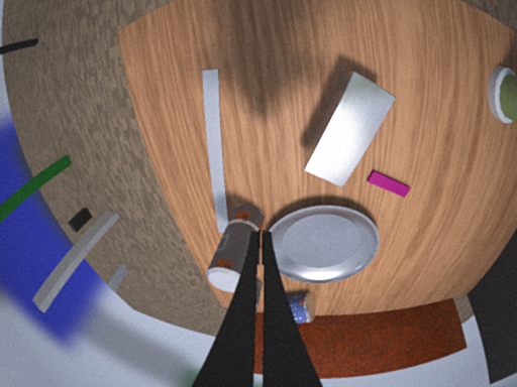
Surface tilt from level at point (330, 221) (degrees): 0
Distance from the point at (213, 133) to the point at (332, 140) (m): 0.159
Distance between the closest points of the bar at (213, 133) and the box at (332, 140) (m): 0.112
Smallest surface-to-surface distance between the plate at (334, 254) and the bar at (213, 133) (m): 0.069
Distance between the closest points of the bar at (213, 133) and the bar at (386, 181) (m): 0.209
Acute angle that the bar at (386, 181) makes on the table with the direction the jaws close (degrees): 14
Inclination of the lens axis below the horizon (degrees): 55
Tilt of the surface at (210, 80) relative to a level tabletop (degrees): 0
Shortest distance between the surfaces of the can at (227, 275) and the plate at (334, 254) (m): 0.011
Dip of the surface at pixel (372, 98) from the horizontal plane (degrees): 0
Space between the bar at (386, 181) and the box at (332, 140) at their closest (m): 0.052
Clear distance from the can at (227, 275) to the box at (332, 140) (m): 0.116
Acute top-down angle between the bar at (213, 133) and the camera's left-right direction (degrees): 89
